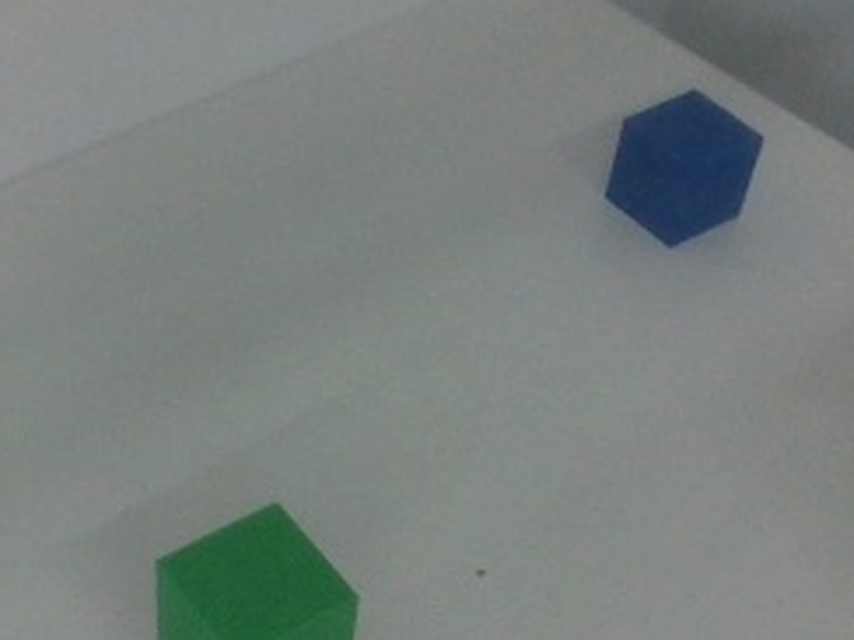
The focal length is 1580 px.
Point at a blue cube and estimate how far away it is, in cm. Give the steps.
Position in the image: (684, 166)
Opposite edges: (624, 126), (739, 206)
Span in pixels = √((739 − 624)² + (206 − 126)²) = 140 px
Real span ≈ 7.3 cm
Depth = focal length × real span ÷ span in pixels = 1580 × 7.3 ÷ 140 = 82.4 cm
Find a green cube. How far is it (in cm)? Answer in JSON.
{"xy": [257, 599], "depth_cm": 51.9}
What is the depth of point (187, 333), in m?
0.771
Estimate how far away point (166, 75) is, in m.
0.874
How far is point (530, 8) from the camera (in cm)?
96.3
